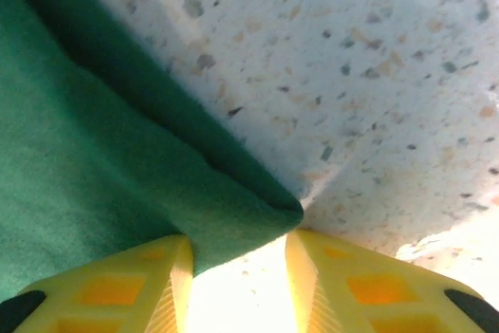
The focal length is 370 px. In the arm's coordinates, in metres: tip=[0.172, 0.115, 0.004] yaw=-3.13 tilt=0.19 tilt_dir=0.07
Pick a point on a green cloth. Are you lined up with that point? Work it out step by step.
Green cloth: pixel (53, 177)
Spot straight below the gripper: (240, 252)
Offset right in the picture ≈ -0.043 m
Offset up in the picture ≈ 0.021 m
Picture right, in the arm's axes = (cos(yaw), sin(yaw)) = (cos(-3.13), sin(-3.13)) = (-1.000, -0.012)
Picture up, in the arm's axes = (-sin(yaw), cos(yaw)) = (0.012, -1.000)
Move = offset right × picture right + offset up × picture up = -0.043 × (-1.000, -0.012) + 0.021 × (0.012, -1.000) = (0.043, -0.020) m
New position = tip + move = (0.172, 0.115) + (0.043, -0.020) = (0.215, 0.095) m
Distance to move = √(0.043² + (-0.020)²) = 0.047 m
Lined up (within 0.02 m)? 0.047 ≥ 0.02, so no
